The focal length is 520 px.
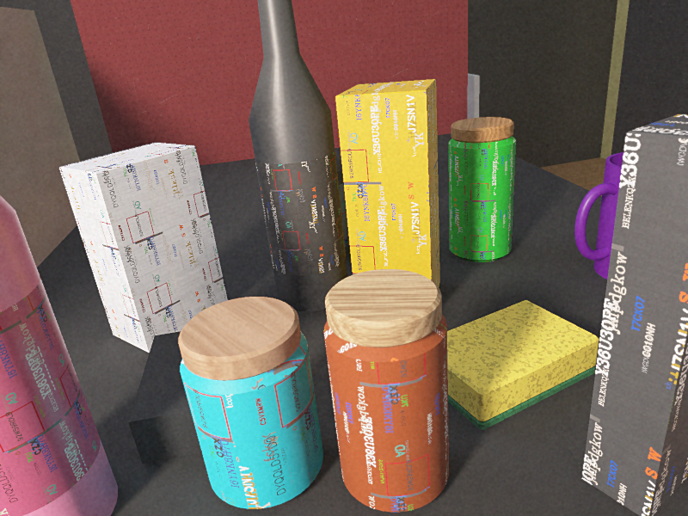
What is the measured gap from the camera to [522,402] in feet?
1.168

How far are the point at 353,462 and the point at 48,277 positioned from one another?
540 millimetres

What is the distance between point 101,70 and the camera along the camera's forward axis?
1066 mm

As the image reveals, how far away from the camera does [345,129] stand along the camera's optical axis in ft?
1.402

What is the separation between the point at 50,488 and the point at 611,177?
500mm

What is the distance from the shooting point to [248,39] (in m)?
1.086

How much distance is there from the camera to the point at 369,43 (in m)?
1.126

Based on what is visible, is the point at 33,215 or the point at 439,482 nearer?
the point at 439,482

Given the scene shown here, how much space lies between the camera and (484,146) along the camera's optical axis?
1.714 feet

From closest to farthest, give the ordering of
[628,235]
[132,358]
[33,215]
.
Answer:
1. [628,235]
2. [132,358]
3. [33,215]

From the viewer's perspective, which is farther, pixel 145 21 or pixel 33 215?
pixel 145 21

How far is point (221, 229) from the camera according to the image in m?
0.763

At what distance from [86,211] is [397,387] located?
32.5 centimetres

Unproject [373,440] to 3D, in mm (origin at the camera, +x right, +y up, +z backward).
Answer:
(15, -95, -269)

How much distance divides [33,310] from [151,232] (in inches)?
7.97

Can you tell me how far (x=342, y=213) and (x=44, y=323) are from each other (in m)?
0.381

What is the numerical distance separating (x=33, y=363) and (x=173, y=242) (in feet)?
0.740

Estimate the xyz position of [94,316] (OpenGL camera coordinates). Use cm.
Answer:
(-26.5, -6.2, -54.8)

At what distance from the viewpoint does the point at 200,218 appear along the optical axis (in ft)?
1.611

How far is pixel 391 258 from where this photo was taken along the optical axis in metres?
0.466

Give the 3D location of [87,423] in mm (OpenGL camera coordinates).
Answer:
(-147, -95, -296)

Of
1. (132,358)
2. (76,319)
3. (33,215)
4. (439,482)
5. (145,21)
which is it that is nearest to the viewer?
(439,482)
